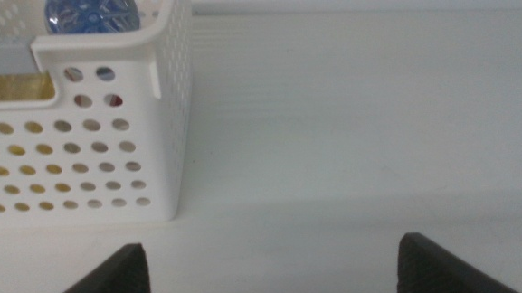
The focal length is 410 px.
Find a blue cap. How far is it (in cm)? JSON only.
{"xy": [90, 14], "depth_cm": 29.2}
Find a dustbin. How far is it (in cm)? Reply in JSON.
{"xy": [110, 163], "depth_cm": 23.9}
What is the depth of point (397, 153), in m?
0.34
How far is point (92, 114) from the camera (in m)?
0.21
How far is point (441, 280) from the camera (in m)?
0.09
